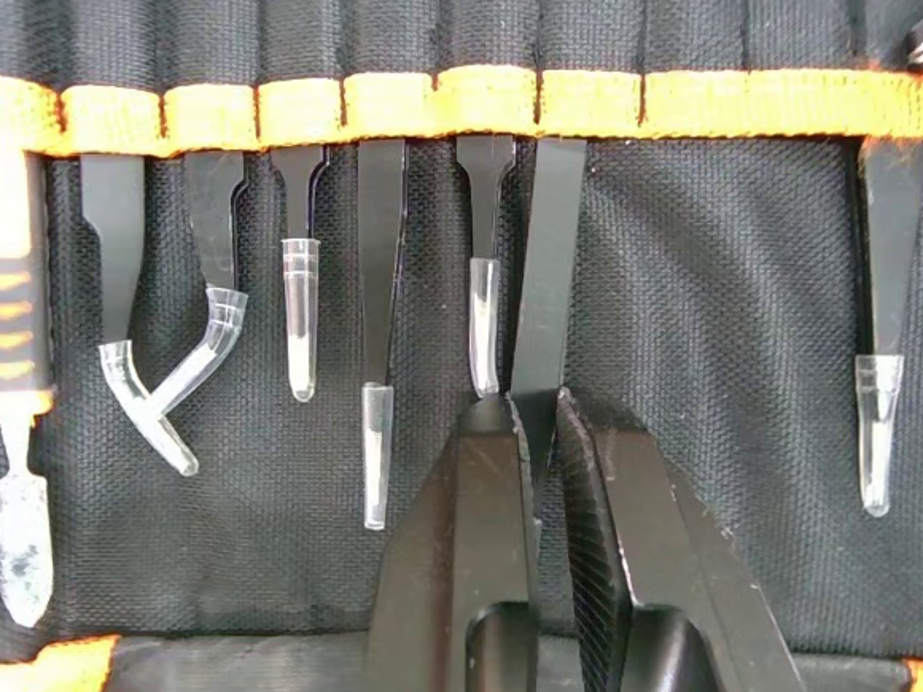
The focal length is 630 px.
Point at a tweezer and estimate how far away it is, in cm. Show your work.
Position in the image: (381, 158)
Endpoints: (381, 140), (381, 528)
Span in pixels = 528 - 140 = 388 px
Real span ≈ 6.5 cm
Distance from the camera = focal length × real span / span in pixels = 630 × 6.5 / 388 = 10.6 cm
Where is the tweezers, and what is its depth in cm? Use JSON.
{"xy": [112, 178], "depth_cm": 10.2}
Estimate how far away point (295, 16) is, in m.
0.102
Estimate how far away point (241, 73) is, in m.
0.102
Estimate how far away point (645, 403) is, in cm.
10.6
